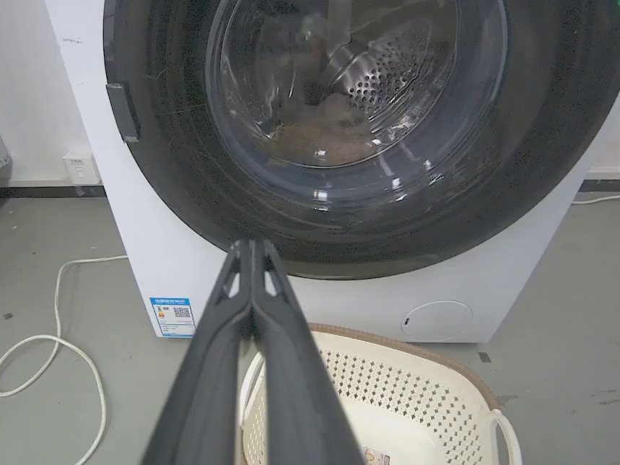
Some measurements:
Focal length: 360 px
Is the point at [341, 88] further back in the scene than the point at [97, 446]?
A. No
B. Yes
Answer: A
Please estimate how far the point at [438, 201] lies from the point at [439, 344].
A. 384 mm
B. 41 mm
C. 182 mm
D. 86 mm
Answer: A
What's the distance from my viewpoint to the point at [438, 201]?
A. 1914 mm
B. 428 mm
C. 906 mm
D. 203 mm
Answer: B
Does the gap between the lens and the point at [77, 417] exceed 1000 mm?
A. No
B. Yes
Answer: A
